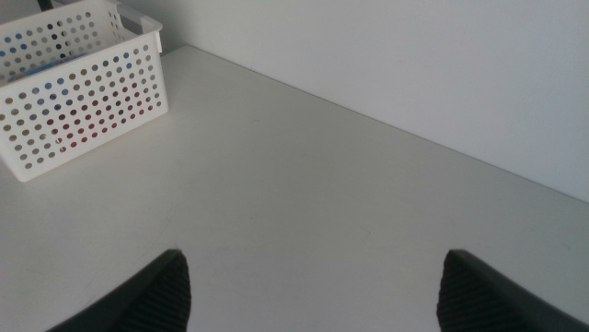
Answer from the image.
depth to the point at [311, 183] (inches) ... 22
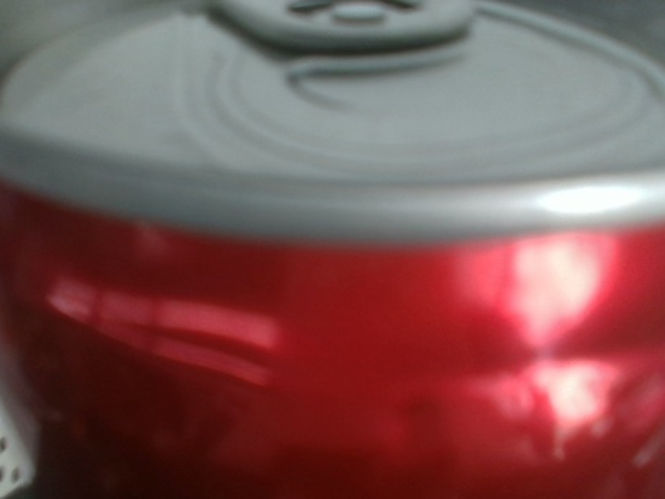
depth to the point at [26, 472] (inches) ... 12
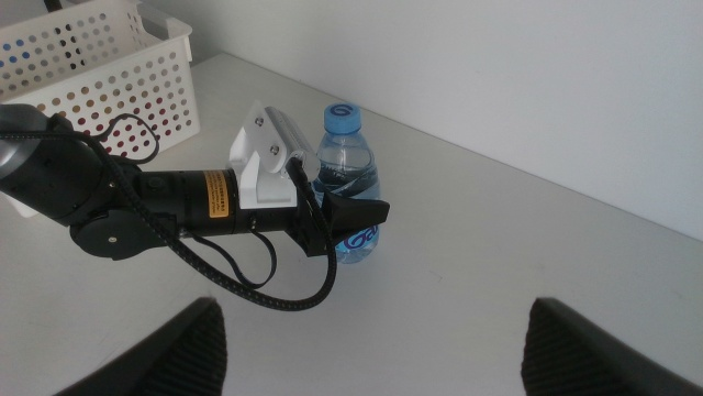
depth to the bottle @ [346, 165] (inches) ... 17
